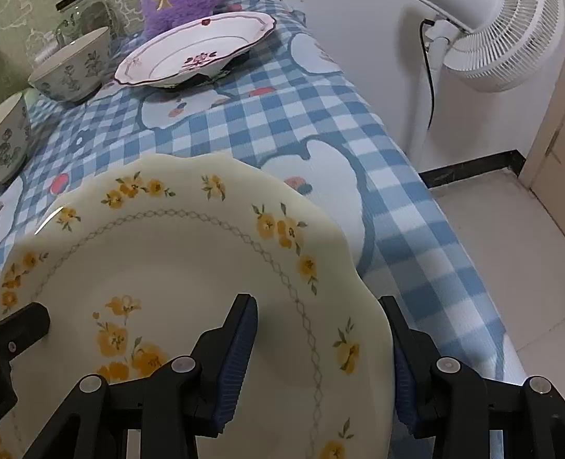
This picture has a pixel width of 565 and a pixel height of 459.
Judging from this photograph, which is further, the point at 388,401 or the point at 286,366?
the point at 286,366

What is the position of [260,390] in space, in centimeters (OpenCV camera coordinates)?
(-0.9, 6.0, 10.9)

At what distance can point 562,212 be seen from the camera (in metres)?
0.811

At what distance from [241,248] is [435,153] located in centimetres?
96.9

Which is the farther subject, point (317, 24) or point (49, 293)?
point (317, 24)

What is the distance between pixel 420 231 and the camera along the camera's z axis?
0.148 meters

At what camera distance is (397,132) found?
2.645ft

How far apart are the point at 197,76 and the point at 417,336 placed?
0.262 meters

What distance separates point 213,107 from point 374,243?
6.95 inches

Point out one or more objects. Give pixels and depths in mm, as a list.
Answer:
- white floor fan (488, 17): 350 mm

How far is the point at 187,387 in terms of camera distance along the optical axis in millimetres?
72

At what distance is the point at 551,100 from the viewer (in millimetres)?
703

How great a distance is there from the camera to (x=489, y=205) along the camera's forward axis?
0.967 metres

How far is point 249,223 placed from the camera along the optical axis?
139 millimetres

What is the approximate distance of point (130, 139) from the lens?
23.9cm

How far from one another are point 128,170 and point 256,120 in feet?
0.336

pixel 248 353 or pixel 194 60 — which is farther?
pixel 194 60

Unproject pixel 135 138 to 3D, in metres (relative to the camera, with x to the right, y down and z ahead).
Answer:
(-0.124, -0.074, 0.238)
